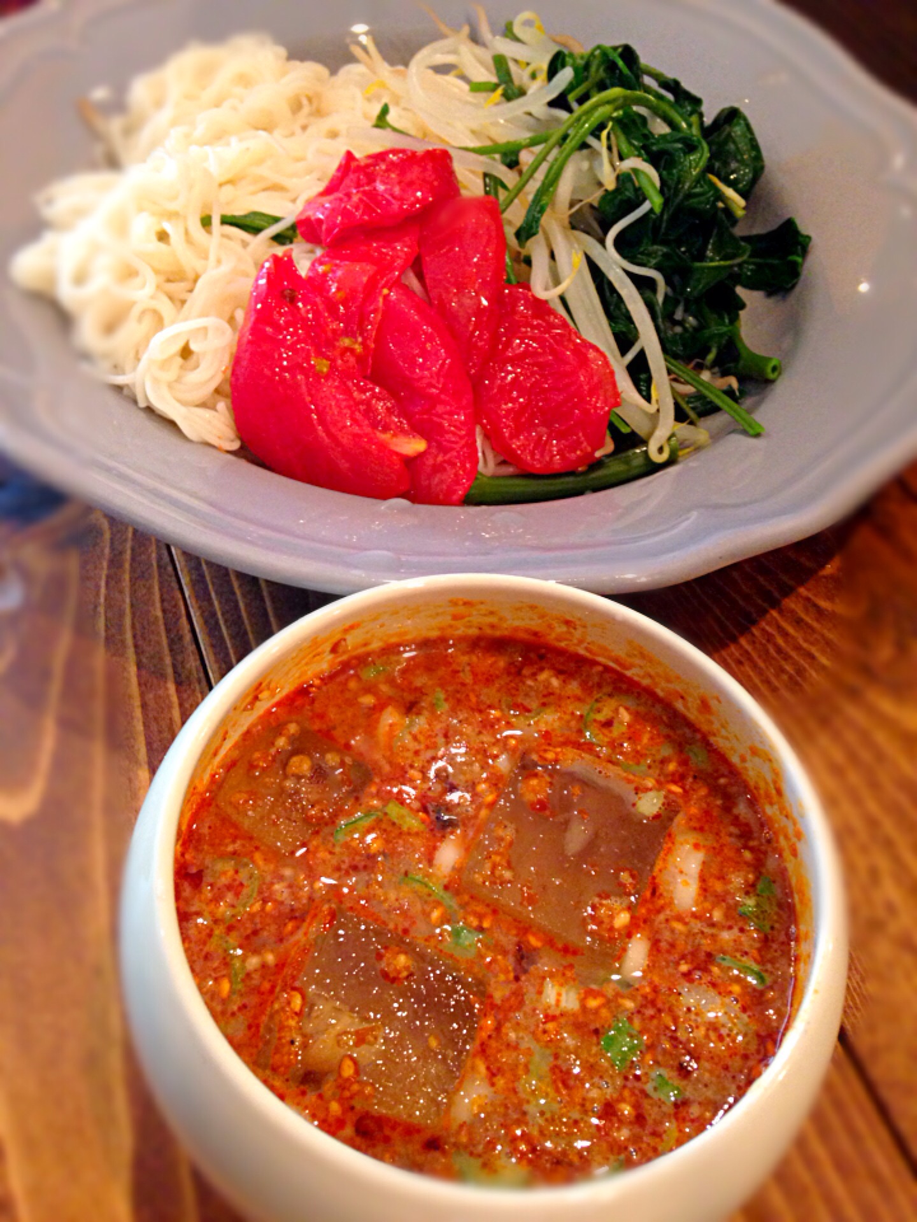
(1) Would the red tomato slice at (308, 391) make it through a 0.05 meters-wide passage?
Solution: Yes
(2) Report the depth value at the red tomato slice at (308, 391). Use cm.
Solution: 26.5 centimeters
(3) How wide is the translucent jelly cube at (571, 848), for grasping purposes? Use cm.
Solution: 3.1 centimeters
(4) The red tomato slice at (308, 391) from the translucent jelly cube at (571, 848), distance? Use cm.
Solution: 14.1 centimeters
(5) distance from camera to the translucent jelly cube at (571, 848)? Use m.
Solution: 0.162 meters
